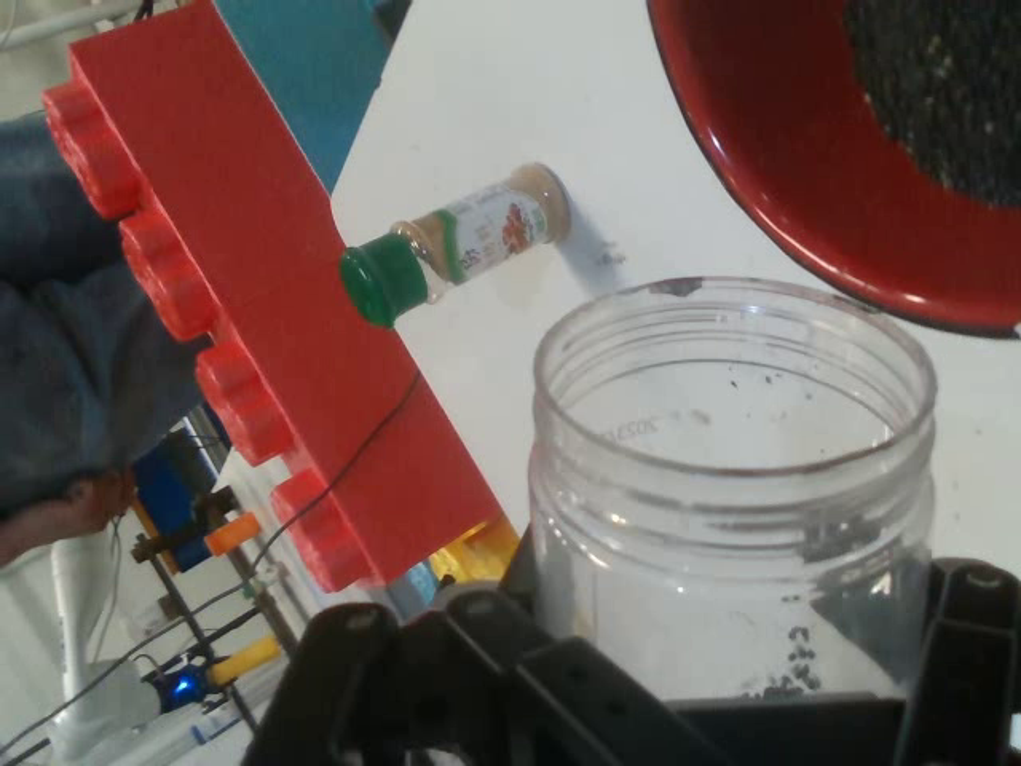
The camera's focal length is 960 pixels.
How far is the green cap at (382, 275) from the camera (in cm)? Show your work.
Actual size ~ 3.2 cm
Opposite edges: (367, 242), (400, 313)
Apparent size = sqrt((400 - 367)**2 + (313 - 242)**2) = 78 px
Depth = focal length * actual size / apparent size = 960 * 3.2 / 78 = 39.4 cm
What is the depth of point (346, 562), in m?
0.903
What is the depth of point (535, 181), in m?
0.425
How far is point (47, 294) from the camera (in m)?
1.032
